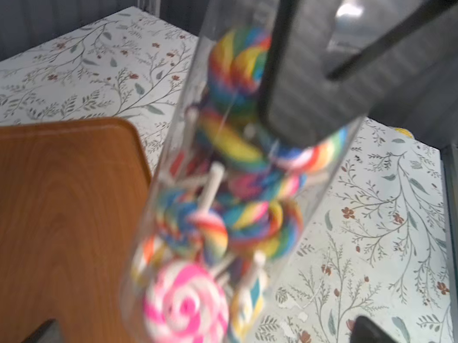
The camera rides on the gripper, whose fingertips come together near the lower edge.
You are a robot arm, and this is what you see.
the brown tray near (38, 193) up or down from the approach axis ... down
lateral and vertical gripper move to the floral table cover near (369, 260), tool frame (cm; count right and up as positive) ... (20.6, -17.2)
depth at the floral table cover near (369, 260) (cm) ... 36.1
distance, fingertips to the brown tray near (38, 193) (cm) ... 29.5
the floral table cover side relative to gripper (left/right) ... right
